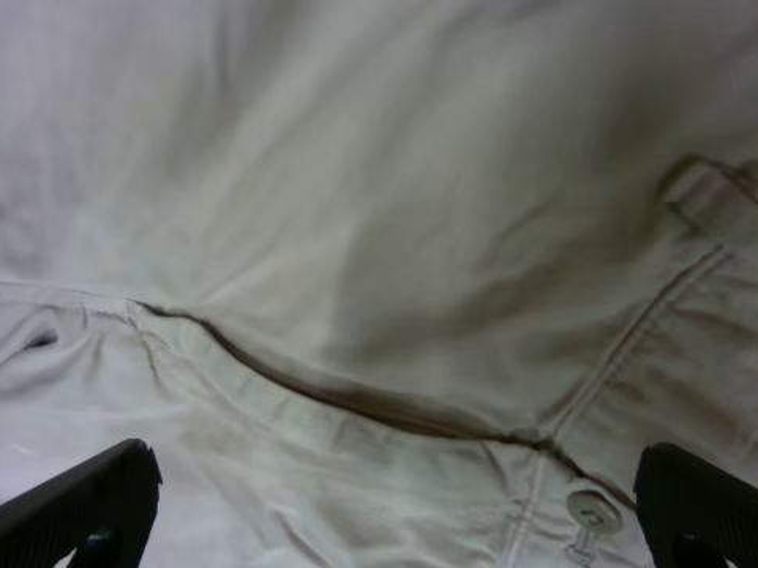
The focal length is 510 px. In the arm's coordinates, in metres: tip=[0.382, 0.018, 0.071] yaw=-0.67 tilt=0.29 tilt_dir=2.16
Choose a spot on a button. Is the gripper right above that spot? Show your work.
Button: at (588, 508)
Where the gripper would land: (464, 313)
Gap right in the image ~ 0.045 m
Gap up in the image ~ -0.062 m
Image right, in the arm's axes = (cos(yaw), sin(yaw)) = (cos(-0.67), sin(-0.67)) = (0.784, -0.621)
Image up, in the arm's axes = (-sin(yaw), cos(yaw)) = (0.621, 0.784)
Move = gap right * image right + gap up * image up = 0.045 * (0.784, -0.621) + (-0.062) * (0.621, 0.784) = (-0.003, -0.077) m
New position = tip + move = (0.382, 0.018) + (-0.003, -0.077) = (0.379, -0.059) m
Distance to move = sqrt((-0.003)**2 + (-0.077)**2) = 0.077 m
Lined up (within 0.02 m)? 0.077 >= 0.02, so no
